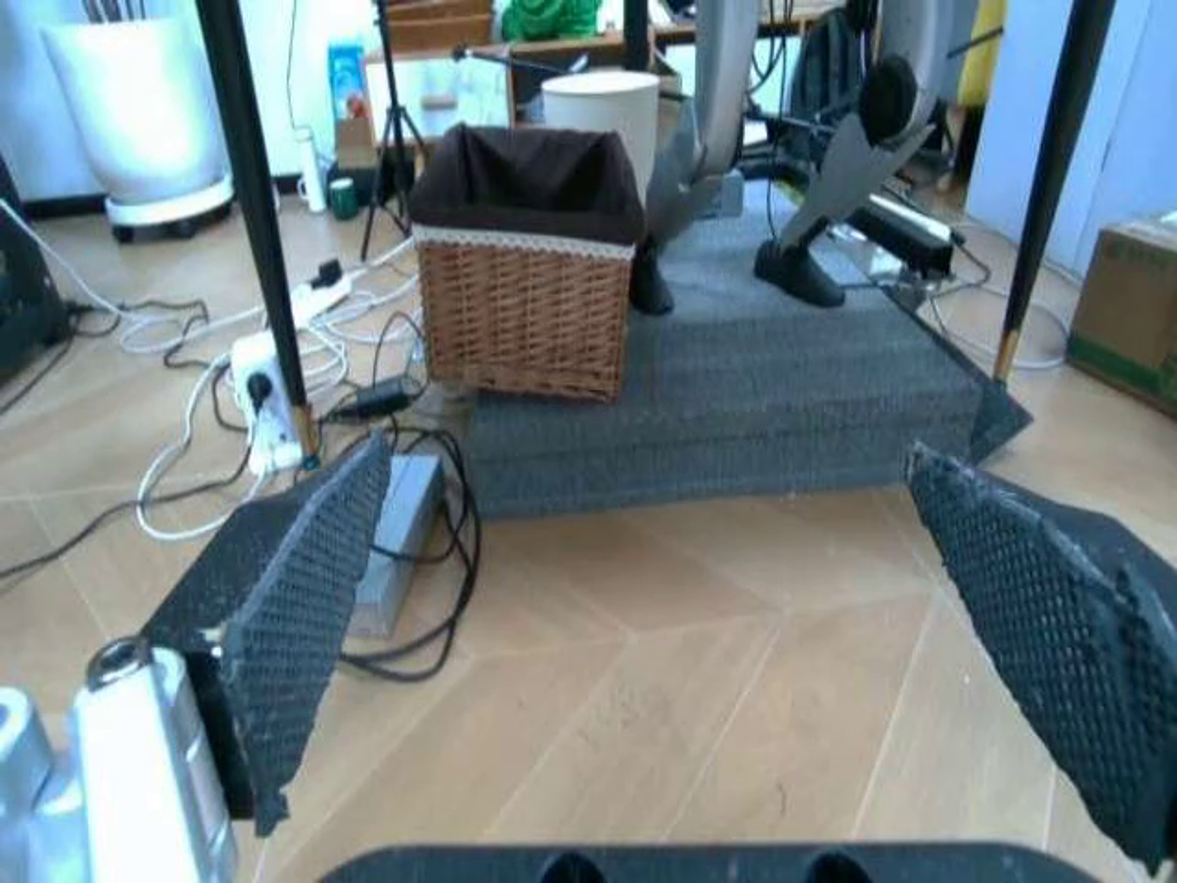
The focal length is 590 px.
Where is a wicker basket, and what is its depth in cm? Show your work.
Position in the image: (525, 308)
Opposite edges: (424, 303), (623, 322)
Span in the image = sqrt((623 - 424)^2 + (322 - 303)^2) = 200 px
Actual span: about 28.5 cm
Depth = focal length * actual span / span in the image = 590 * 28.5 / 200 = 84.1 cm
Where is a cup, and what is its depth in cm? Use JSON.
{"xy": [341, 194], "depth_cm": 206.3}
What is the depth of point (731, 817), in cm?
58.2
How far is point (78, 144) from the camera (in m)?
2.235
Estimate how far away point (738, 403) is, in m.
0.880
